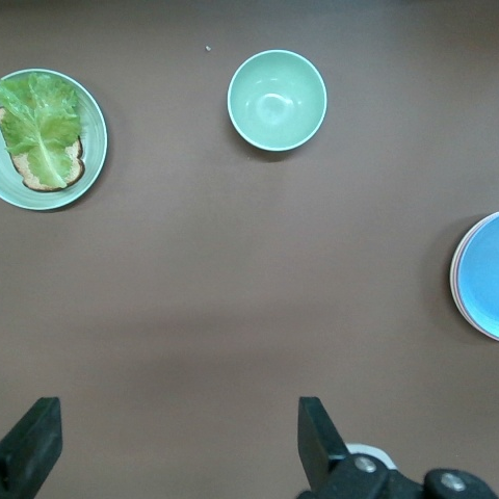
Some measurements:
Operator: In terms of the image's left and right, which way does the blue plate at <497, 260> go to reach the green bowl at <278, 96>?
Robot: left
Operator: With respect to the picture, does the blue plate at <497, 260> head down or up to reach the green bowl at <278, 96>?
Robot: up
Operator: With the gripper fingers opening to 30 centimetres, is the green bowl at <278, 96> too wide to fit between them? Return a boolean.
Robot: false
